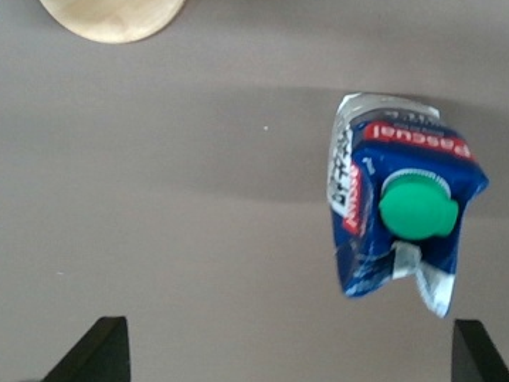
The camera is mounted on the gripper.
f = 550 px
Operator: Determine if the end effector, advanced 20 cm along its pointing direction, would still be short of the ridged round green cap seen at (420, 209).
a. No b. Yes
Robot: a
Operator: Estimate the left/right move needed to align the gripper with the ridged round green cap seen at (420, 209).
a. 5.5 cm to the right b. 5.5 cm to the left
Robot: a
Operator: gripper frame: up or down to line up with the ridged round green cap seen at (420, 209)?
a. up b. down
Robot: a
